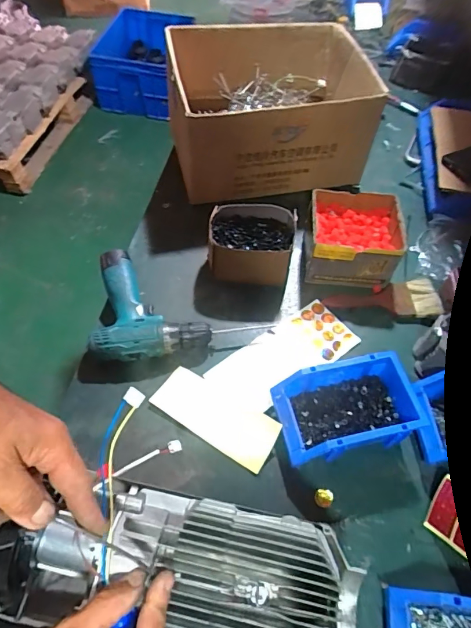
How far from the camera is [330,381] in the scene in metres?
0.630

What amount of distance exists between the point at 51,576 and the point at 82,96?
2.328 m

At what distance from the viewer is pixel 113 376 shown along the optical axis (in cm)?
65.0

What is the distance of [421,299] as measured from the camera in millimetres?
739

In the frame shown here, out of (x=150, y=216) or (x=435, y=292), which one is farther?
(x=150, y=216)

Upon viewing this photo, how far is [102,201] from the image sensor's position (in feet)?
6.038

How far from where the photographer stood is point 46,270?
1.656 metres

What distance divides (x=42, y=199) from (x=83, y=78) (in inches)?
29.95

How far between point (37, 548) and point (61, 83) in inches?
87.84

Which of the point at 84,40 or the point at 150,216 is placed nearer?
the point at 150,216

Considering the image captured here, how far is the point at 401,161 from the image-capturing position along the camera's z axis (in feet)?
3.190

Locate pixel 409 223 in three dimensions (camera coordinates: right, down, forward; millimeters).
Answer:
(352, -182, 863)

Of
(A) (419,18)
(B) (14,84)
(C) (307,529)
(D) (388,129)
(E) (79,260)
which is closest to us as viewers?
(C) (307,529)

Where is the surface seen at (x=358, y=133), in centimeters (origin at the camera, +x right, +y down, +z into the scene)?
(23.6, -34.6, 81.8)

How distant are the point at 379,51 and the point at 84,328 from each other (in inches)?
50.54

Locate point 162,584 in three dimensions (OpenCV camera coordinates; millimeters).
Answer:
(-58, 214, 338)

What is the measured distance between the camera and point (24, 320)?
5.079 feet

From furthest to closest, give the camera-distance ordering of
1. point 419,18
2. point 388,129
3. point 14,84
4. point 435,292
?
1. point 14,84
2. point 419,18
3. point 388,129
4. point 435,292

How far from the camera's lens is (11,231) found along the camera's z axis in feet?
5.985

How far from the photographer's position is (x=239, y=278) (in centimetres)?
73.6

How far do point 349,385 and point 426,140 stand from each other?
65.3 centimetres

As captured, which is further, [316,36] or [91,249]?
[91,249]

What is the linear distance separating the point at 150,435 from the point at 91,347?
0.156m
